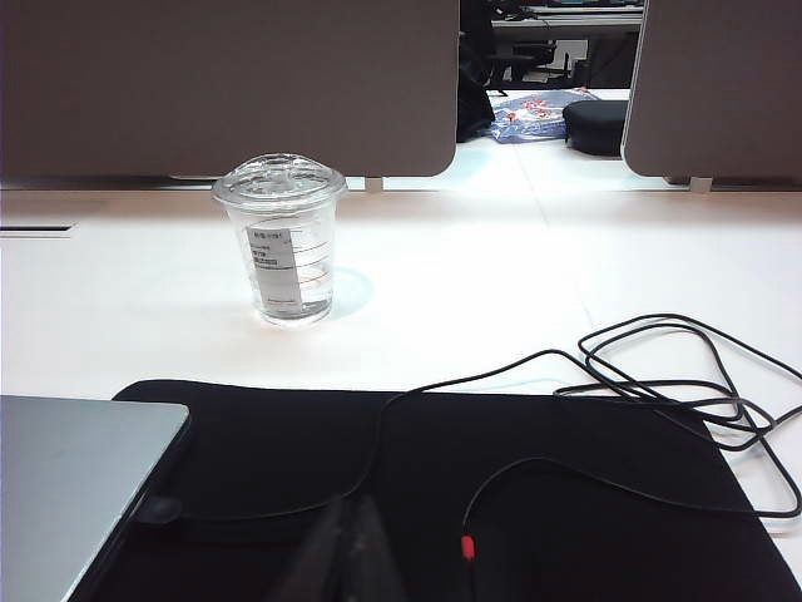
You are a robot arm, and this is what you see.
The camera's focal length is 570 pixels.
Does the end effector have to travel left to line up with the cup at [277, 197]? yep
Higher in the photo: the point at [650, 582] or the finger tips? the finger tips
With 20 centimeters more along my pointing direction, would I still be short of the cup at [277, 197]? yep
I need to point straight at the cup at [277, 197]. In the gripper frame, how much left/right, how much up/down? 8.8 centimeters to the left; 6.5 centimeters down
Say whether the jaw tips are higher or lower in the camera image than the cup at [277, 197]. lower
